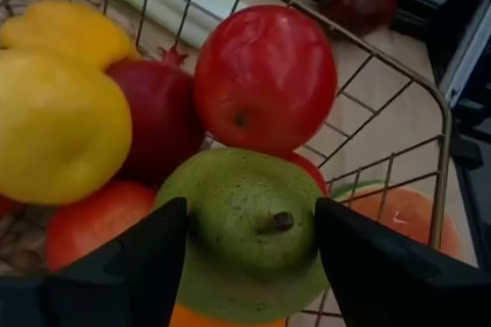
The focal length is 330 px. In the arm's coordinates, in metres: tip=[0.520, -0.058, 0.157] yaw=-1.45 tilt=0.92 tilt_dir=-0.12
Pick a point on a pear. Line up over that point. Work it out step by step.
Pear: at (244, 231)
Spot straight below the gripper: (256, 215)
Error right in the picture ≈ -0.008 m
Error up in the picture ≈ -0.009 m
Picture right, in the arm's axes = (cos(yaw), sin(yaw)) = (cos(-1.45), sin(-1.45)) = (0.121, -0.993)
Picture up, in the arm's axes = (-sin(yaw), cos(yaw)) = (0.993, 0.121)
Move = error right × picture right + error up × picture up = -0.008 × (0.121, -0.993) + (-0.009) × (0.993, 0.121) = (-0.010, 0.007) m
Target = tip + move = (0.520, -0.058) + (-0.010, 0.007) = (0.510, -0.051) m
Distance to move = √((-0.010)² + 0.007²) = 0.012 m
Lined up before the move (within 0.02 m)? 0.012 < 0.02, so yes
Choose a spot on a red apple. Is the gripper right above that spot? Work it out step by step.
Red apple: at (267, 79)
Spot straight below the gripper: (256, 215)
Error right in the picture ≈ 0.013 m
Error up in the picture ≈ 0.074 m
Picture right, in the arm's axes = (cos(yaw), sin(yaw)) = (cos(-1.45), sin(-1.45)) = (0.121, -0.993)
Picture up, in the arm's axes = (-sin(yaw), cos(yaw)) = (0.993, 0.121)
Move = error right × picture right + error up × picture up = 0.013 × (0.121, -0.993) + 0.074 × (0.993, 0.121) = (0.075, -0.004) m
Target = tip + move = (0.520, -0.058) + (0.075, -0.004) = (0.595, -0.062) m
Distance to move = √(0.075² + (-0.004)²) = 0.075 m
Lined up (within 0.02 m)? 0.075 ≥ 0.02, so no
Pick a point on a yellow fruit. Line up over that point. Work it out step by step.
Yellow fruit: at (35, 125)
Spot straight below the gripper: (256, 215)
Error right in the picture ≈ -0.080 m
Error up in the picture ≈ 0.038 m
Picture right, in the arm's axes = (cos(yaw), sin(yaw)) = (cos(-1.45), sin(-1.45)) = (0.121, -0.993)
Picture up, in the arm's axes = (-sin(yaw), cos(yaw)) = (0.993, 0.121)
Move = error right × picture right + error up × picture up = -0.080 × (0.121, -0.993) + 0.038 × (0.993, 0.121) = (0.028, 0.084) m
Target = tip + move = (0.520, -0.058) + (0.028, 0.084) = (0.548, 0.026) m
Distance to move = √(0.028² + 0.084²) = 0.089 m
Lined up before the move (within 0.02 m)? 0.089 ≥ 0.02, so no
